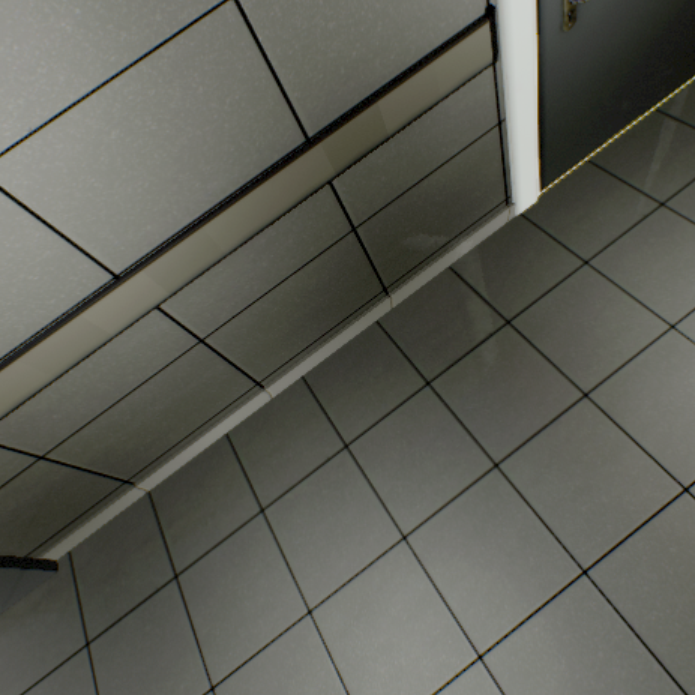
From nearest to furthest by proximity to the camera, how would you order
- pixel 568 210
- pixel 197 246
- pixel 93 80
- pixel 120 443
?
pixel 93 80, pixel 197 246, pixel 120 443, pixel 568 210

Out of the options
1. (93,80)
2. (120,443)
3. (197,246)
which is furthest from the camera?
(120,443)

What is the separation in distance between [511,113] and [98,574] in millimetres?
2950

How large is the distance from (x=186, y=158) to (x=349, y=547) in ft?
5.49

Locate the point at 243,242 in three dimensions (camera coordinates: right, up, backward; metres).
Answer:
(-0.38, 0.39, -1.79)

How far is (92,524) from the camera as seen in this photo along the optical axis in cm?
258

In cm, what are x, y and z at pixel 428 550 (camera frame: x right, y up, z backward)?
(34, -84, -202)

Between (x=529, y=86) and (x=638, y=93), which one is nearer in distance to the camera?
(x=529, y=86)

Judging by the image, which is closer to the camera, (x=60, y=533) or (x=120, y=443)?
(x=120, y=443)

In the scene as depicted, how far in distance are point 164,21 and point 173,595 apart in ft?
7.51

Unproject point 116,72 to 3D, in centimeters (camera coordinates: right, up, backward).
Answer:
(-60, 73, -128)

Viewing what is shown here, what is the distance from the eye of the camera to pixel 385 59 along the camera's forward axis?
1.61 m

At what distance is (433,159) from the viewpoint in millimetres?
2037

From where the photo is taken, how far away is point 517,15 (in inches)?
67.5

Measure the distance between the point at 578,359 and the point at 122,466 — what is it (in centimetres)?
222

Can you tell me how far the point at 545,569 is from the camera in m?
1.84

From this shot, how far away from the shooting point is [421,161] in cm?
201

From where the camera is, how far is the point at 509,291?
7.90 ft

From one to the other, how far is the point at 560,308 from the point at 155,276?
1799 mm

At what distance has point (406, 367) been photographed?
243cm

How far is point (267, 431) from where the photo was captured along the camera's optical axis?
8.34 ft

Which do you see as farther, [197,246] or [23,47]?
[197,246]

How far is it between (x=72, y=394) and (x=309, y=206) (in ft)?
3.88
